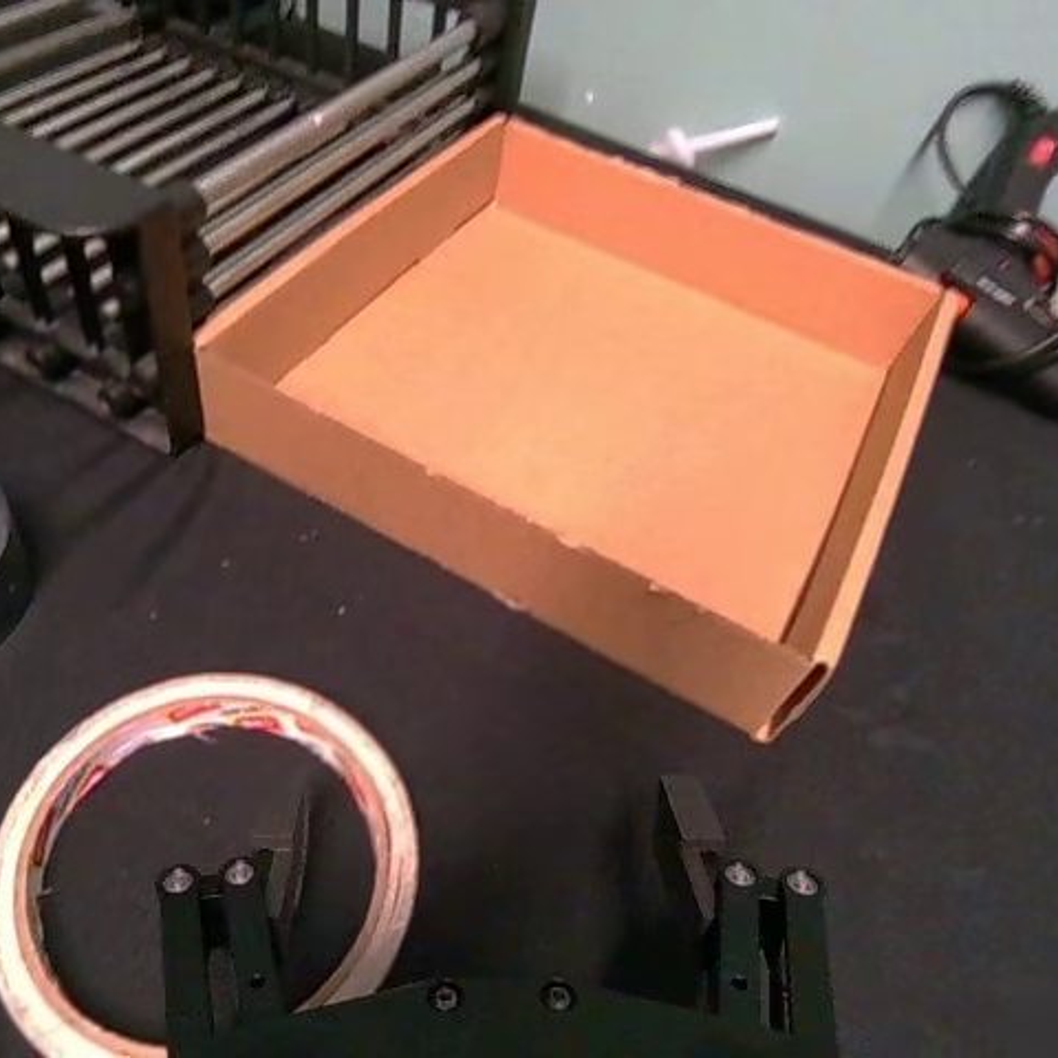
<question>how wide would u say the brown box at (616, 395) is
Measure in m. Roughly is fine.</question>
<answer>approx. 0.20 m</answer>
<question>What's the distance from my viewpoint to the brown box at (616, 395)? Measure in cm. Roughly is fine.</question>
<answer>approx. 32 cm</answer>
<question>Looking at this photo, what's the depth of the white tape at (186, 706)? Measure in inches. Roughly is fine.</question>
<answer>approx. 9 in</answer>
